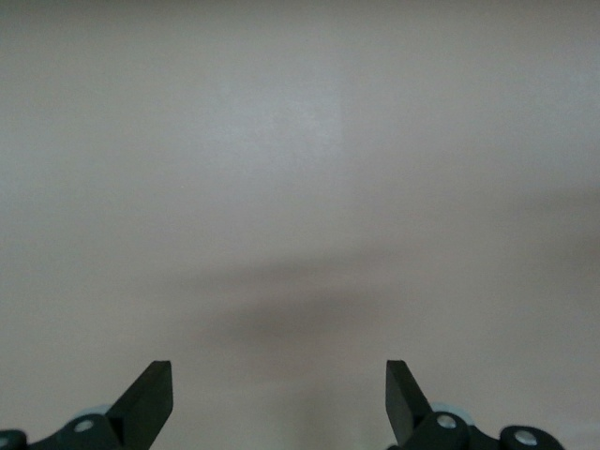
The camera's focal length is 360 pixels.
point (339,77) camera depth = 580 mm.
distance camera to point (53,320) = 611 mm.
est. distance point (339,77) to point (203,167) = 262 mm.
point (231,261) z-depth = 612 mm.
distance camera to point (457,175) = 611 mm.
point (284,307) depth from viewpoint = 627 mm.
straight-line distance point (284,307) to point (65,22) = 562 mm.
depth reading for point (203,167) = 590 mm.
